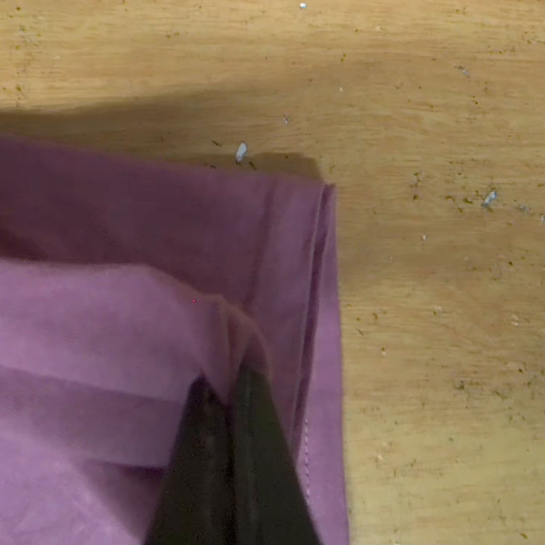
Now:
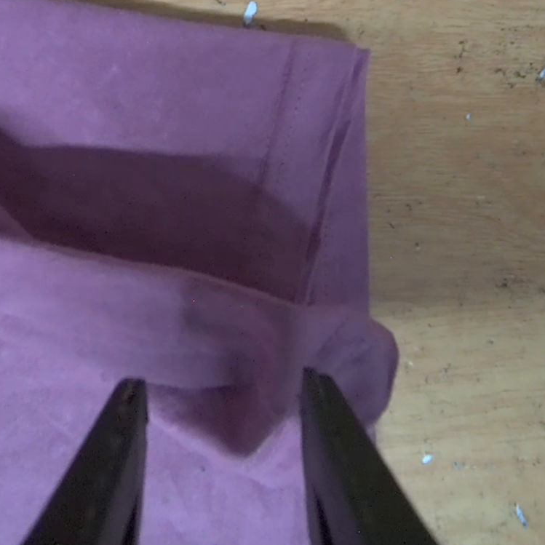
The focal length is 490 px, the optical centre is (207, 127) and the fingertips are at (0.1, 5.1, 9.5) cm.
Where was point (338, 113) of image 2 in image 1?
[313, 236]
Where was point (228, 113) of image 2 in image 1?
[221, 234]
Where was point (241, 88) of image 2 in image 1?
[232, 214]
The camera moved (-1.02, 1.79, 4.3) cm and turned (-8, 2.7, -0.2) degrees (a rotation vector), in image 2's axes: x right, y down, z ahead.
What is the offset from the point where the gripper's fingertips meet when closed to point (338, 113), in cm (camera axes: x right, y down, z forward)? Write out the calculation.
In image 1: (313, 236)
Lens distortion: small, but non-square pixels can throw off triangulation
Depth ≈ 16.1 cm
Right of the camera = (x - centre x) · depth / focal length = (338 - 207) · 16.1 / 490 = 4.3 cm
Down from the camera = (y - centre y) · depth / focal length = (113 - 127) · 16.1 / 490 = -0.5 cm
Offset = (right, down, depth) - fingertips = (4.3, -0.5, 16.1) - (0.1, 5.1, 9.5) = (4.2, -5.6, 6.6) cm
Would closing now pinch that exact spot? no
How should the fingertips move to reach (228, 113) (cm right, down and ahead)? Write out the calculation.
In image 1: (221, 234)
Lens distortion: small, but non-square pixels can throw off triangulation
Depth ≈ 15.7 cm
Right of the camera = (x - centre x) · depth / focal length = (228 - 207) · 15.7 / 490 = 0.7 cm
Down from the camera = (y - centre y) · depth / focal length = (113 - 127) · 15.7 / 490 = -0.4 cm
Offset = (right, down, depth) - fingertips = (0.7, -0.4, 15.7) - (0.1, 5.1, 9.5) = (0.6, -5.5, 6.2) cm
Would closing now pinch that exact spot? no
